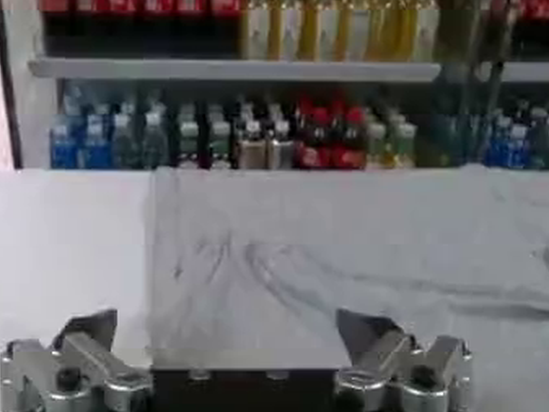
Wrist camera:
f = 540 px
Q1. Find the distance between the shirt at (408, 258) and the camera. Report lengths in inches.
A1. 14.3

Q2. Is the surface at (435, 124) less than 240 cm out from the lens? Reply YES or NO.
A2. YES

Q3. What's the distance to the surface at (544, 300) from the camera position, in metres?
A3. 0.335

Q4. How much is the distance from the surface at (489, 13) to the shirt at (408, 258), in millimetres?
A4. 894

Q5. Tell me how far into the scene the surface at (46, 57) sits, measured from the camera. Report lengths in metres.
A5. 1.087

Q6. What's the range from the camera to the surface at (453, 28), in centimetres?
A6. 117.4

